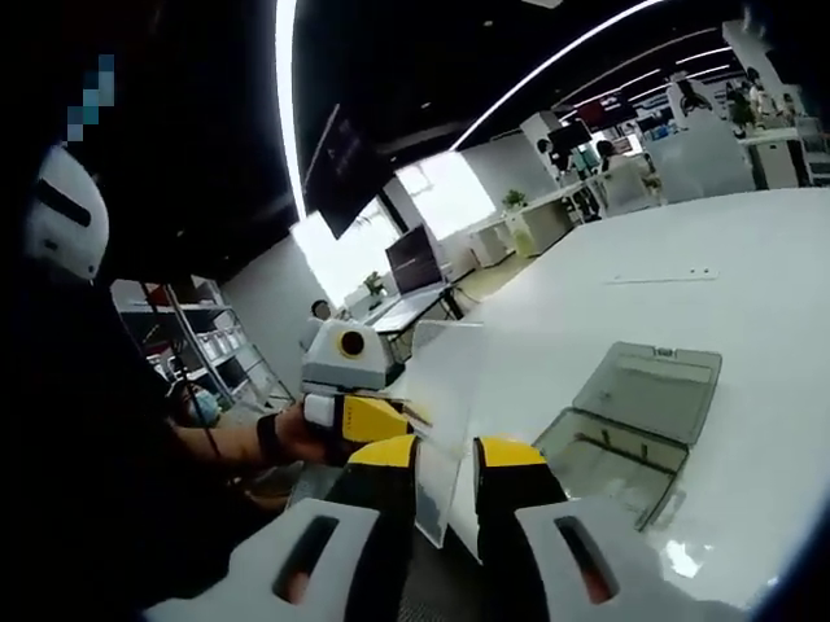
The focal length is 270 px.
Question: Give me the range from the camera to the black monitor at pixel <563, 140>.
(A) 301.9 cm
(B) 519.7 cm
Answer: A

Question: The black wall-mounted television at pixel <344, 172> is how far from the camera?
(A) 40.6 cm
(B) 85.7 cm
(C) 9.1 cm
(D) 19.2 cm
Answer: B

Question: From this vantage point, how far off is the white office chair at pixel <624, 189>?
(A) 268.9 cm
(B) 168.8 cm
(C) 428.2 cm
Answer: B

